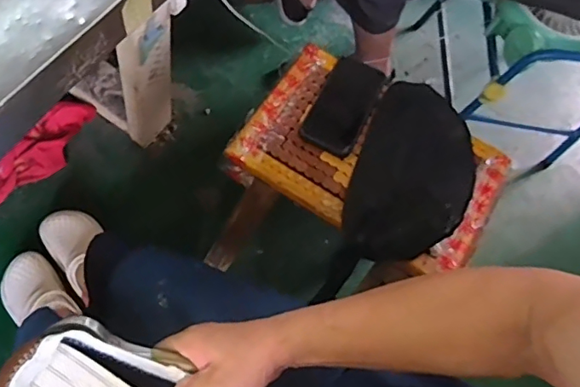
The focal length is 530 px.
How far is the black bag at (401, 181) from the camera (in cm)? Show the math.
Endpoints: (432, 88), (374, 260)
Actual size ≈ 24.5 cm
Size in pixels = √((432 − 374)² + (260 − 88)²) = 182 px
Depth = focal length × actual size / size in pixels = 530 × 24.5 / 182 = 71.3 cm
